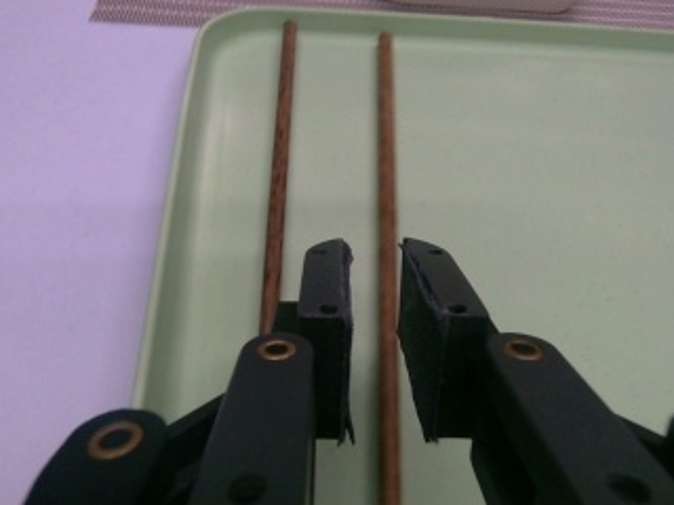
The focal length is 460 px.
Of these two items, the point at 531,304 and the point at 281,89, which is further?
the point at 281,89

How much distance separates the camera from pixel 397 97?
21.0 centimetres

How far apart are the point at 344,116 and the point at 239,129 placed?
0.046 meters

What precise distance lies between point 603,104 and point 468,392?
0.687ft

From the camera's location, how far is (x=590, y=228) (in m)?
0.175

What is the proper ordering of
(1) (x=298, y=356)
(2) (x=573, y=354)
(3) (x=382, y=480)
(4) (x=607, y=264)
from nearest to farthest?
(1) (x=298, y=356) → (3) (x=382, y=480) → (2) (x=573, y=354) → (4) (x=607, y=264)

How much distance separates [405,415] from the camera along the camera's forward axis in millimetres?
125

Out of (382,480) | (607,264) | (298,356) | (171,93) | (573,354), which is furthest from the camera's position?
(171,93)

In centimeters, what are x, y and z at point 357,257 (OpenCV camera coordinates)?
(0.7, 0.2, 15.4)

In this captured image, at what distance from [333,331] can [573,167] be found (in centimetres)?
16.4

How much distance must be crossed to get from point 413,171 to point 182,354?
110 millimetres

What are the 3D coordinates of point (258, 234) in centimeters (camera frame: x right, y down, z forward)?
(-2.7, -0.6, 15.5)

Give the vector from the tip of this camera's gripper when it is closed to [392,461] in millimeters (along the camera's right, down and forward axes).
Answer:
(7, 46, 2)

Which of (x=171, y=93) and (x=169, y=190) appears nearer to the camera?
(x=169, y=190)

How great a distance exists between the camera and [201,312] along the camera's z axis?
5.32 inches

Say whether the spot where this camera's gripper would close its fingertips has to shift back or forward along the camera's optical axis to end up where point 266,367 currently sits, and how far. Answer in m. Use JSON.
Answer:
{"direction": "back", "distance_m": 0.047}

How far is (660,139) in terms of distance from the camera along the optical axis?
0.214 meters

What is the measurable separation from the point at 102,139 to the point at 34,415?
10.6 cm

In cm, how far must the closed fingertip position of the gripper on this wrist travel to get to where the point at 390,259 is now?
4.3

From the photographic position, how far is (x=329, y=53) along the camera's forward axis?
225 millimetres

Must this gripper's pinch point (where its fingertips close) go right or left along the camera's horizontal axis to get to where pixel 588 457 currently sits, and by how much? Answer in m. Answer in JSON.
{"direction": "right", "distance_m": 0.020}

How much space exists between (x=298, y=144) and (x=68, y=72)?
0.360 ft

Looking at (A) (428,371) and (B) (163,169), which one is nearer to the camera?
(A) (428,371)

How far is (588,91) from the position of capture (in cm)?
23.2

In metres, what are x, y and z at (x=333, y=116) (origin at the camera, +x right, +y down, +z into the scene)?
(-0.001, -0.058, 0.196)

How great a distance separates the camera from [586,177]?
192mm

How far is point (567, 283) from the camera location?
0.158m
